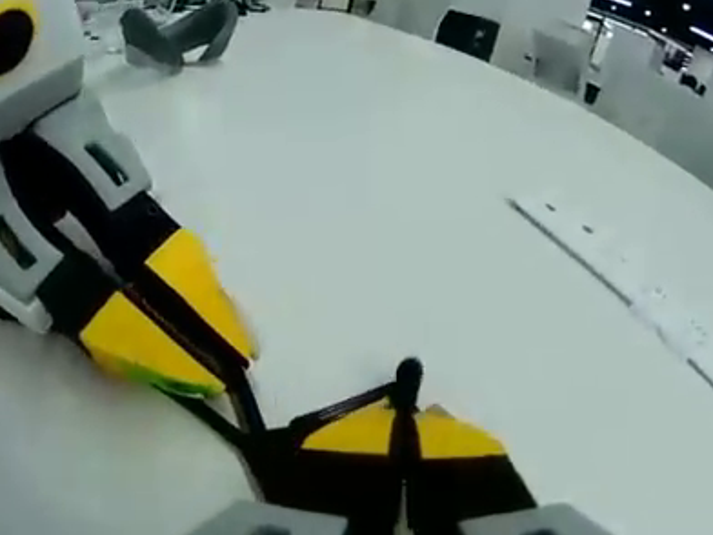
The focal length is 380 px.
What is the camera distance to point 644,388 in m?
0.15

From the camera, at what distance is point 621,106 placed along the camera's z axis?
714mm

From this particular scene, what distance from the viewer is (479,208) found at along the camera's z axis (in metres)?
0.25

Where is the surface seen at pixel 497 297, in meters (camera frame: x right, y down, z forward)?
(0.071, 0.016, 0.186)

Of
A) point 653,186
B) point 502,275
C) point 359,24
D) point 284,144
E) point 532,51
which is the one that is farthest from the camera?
point 532,51

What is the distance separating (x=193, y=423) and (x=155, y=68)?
468 mm

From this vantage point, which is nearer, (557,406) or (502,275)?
(557,406)

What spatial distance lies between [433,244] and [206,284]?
5.19 inches

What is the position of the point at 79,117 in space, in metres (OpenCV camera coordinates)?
(-0.116, -0.056, 0.118)

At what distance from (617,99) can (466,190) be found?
793mm

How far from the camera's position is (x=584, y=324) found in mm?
178

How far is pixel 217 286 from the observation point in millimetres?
125

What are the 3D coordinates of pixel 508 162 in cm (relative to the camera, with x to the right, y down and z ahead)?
(14.3, -9.8, 33.3)

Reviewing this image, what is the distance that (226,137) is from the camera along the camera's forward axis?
27.9 centimetres

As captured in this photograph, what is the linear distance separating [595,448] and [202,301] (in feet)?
0.52

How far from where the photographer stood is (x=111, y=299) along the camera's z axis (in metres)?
0.10

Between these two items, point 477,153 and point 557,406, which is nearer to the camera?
point 557,406

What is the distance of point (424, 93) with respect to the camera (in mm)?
474

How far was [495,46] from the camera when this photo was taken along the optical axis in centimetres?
222.9

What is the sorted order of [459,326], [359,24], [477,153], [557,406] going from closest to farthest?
[557,406] < [459,326] < [477,153] < [359,24]

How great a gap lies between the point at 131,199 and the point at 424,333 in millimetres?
129

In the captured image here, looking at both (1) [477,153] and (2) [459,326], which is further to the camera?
(1) [477,153]

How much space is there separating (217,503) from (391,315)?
107 millimetres
